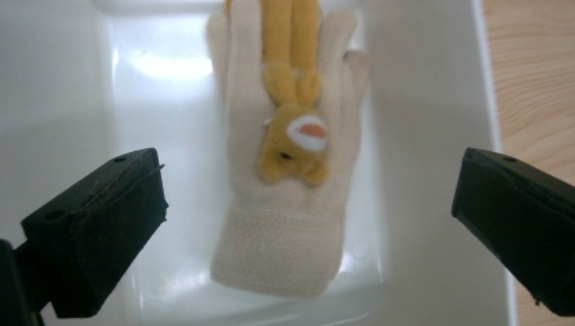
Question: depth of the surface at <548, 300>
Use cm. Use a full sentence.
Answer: The distance between the lens and the surface at <548, 300> is 6.2 cm.

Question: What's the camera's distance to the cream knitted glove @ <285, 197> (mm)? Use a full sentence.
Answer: In camera coordinates, the cream knitted glove @ <285, 197> has a depth of 175 mm.

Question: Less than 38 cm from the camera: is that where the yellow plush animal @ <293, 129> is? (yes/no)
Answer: yes

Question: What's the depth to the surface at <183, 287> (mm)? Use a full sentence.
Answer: The surface at <183, 287> is at a depth of 194 mm.

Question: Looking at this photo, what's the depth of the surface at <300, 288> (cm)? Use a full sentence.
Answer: The depth of the surface at <300, 288> is 17.4 cm.

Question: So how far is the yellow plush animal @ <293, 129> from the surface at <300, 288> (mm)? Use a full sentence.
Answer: As the crow flies, the yellow plush animal @ <293, 129> to the surface at <300, 288> is 93 mm.

